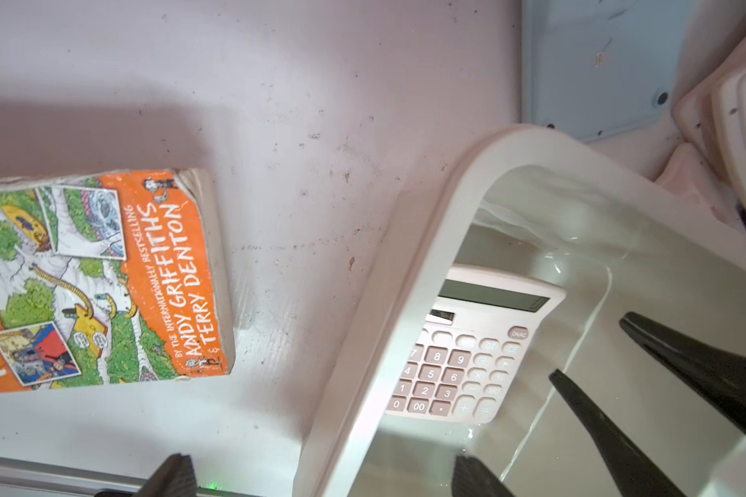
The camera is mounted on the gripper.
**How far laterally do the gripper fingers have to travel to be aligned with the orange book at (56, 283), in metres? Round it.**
Measured sideways from the fingers, the position of the orange book at (56, 283) is 0.17 metres left.

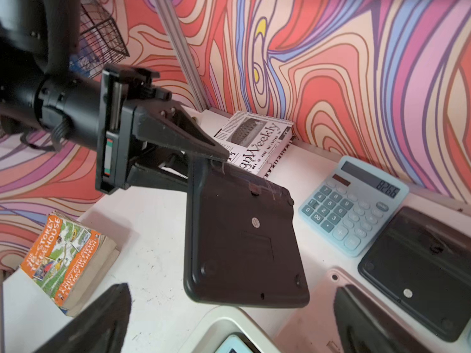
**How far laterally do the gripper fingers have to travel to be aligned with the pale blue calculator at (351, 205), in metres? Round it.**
Measured sideways from the fingers, the position of the pale blue calculator at (351, 205) is 0.20 metres right.

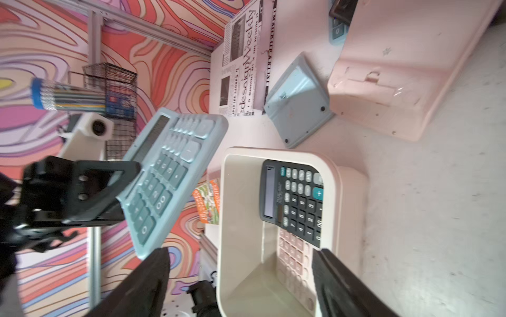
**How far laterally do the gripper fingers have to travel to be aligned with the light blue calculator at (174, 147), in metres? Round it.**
Measured sideways from the fingers, the position of the light blue calculator at (174, 147) is 0.07 metres left.

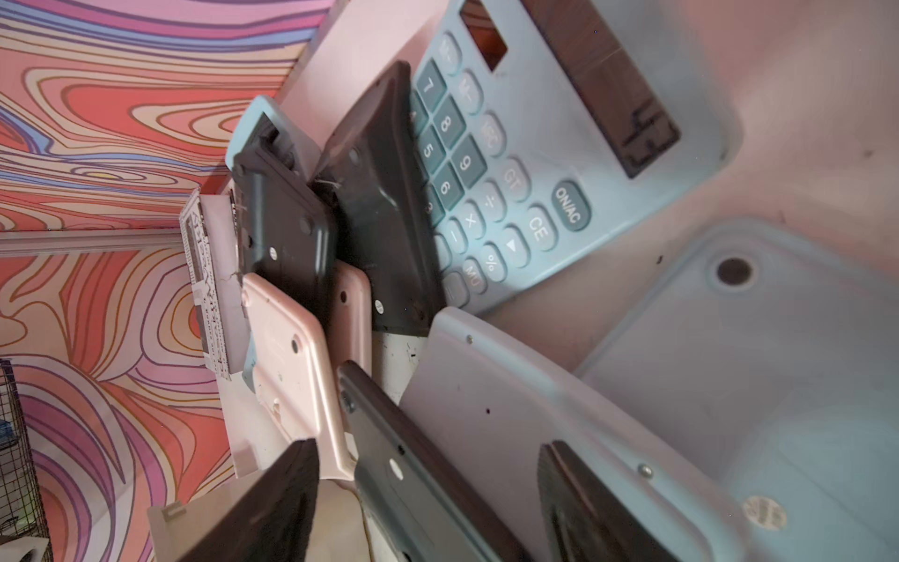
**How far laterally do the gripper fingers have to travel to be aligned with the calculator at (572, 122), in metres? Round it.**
Measured sideways from the fingers, the position of the calculator at (572, 122) is 0.05 metres right.

